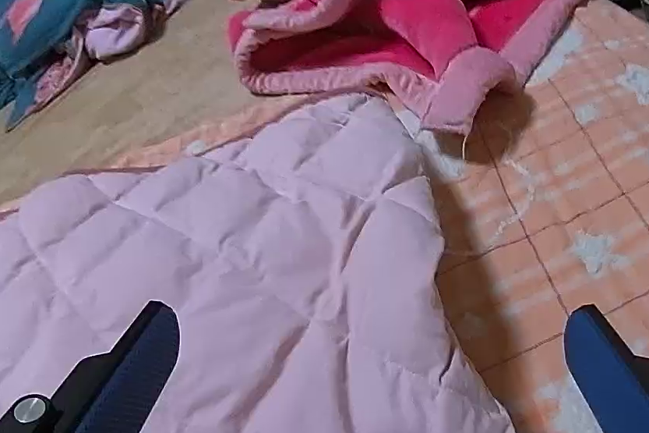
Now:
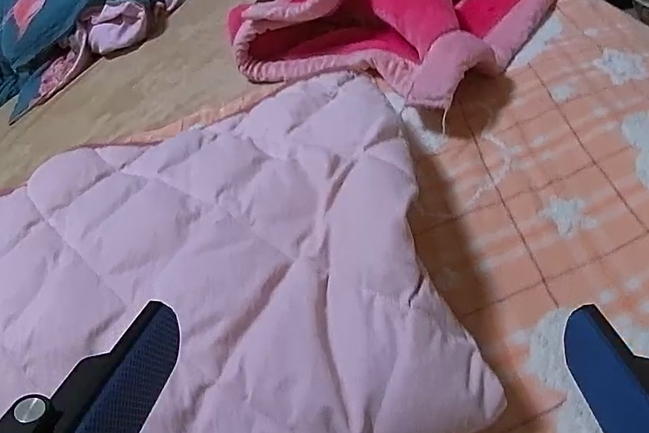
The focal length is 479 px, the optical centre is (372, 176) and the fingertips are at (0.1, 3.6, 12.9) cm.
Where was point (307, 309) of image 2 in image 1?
[326, 382]
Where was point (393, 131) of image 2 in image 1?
[412, 168]
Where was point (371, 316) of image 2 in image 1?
[397, 393]
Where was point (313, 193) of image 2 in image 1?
[327, 243]
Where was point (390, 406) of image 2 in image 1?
out of view
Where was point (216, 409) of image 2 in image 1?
out of view
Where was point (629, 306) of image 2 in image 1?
out of view
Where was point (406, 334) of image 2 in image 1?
[437, 417]
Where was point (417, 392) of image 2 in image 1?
out of view
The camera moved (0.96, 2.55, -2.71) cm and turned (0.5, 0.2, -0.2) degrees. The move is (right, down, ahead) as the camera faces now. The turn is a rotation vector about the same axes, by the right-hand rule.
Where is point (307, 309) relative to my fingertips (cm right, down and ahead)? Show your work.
Same point in image 1: (326, 382)
Lens distortion: too large to triangulate
Depth ≈ 20.5 cm
Right of the camera ≈ -2.9 cm
Down from the camera ≈ 5.9 cm
Offset = (right, down, depth) - fingertips = (-2.9, 5.9, 20.5) - (0.1, 3.6, 12.9) = (-3.0, 2.3, 7.6) cm
Is that point where the fingertips would close? no
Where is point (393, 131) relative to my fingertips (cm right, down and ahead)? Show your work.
Same point in image 1: (412, 168)
Lens distortion: small
Corrected for the turn = (412, 168) rotated by (-0.5, -0.2, 0.2) degrees = (410, 172)
Disparity in y = 172 - 131 = 41 px
Pixels from centre = 172 - 176 = -4 px
Depth = (focal length × move down - pixels from centre × move ahead) / disparity = (479 × 2.55 - (-4) × (-2.71)) / 41 = (1221.45 - 10.84) / 41 = 1210.61 / 41 = 29.5 cm
Right of the camera = (x - centre x) × depth / focal length = (393 - 372) × 29.5 / 479 = 1.3 cm
Down from the camera = (y - centre y) × depth / focal length = (131 - 176) × 29.5 / 479 = -2.8 cm
Offset = (right, down, depth) - fingertips = (1.3, -2.8, 29.5) - (0.1, 3.6, 12.9) = (1.2, -6.4, 16.6) cm
Is that point where the fingertips would close? no
